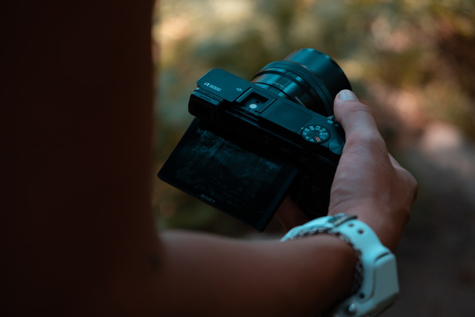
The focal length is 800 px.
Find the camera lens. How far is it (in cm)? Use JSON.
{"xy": [305, 80], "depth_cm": 56.7}
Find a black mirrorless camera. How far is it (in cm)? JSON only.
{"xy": [262, 138], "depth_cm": 54.1}
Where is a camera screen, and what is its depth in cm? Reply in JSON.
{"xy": [228, 175], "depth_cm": 52.4}
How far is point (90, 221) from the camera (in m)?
0.331
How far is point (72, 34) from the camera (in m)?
0.313
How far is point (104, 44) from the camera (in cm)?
31.8
